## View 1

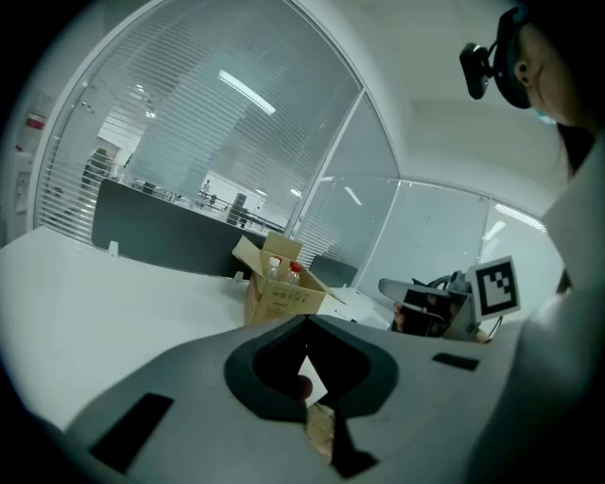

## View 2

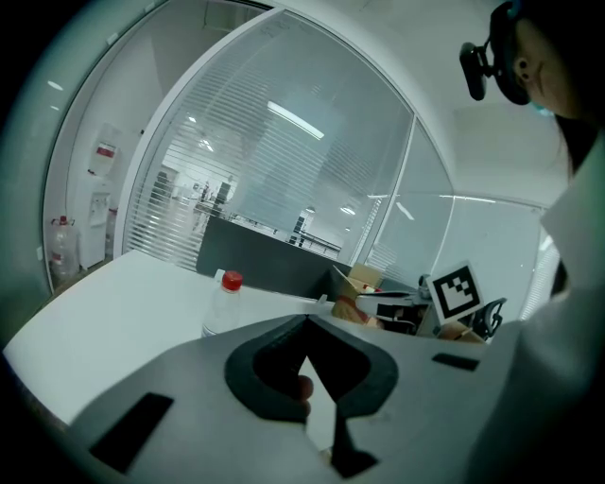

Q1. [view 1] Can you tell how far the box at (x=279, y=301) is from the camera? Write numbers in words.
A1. fourteen inches

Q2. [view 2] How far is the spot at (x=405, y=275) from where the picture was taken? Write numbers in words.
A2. forty-four inches

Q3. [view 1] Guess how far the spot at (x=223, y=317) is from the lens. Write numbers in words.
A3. fifteen inches

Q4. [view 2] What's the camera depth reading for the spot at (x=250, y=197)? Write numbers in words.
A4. twenty-three inches

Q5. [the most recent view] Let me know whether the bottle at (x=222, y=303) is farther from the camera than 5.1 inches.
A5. yes

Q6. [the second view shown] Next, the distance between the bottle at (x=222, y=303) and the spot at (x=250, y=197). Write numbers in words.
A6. nineteen inches

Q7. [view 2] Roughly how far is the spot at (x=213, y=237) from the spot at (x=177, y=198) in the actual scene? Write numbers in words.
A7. nine inches

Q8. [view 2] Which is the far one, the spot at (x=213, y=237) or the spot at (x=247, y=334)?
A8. the spot at (x=213, y=237)

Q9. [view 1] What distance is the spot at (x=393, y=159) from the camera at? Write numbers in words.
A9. fifty-five inches

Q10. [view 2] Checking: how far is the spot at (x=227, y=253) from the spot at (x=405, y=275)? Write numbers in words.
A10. fifty-five inches

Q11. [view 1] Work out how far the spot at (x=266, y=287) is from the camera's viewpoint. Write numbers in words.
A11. thirteen inches

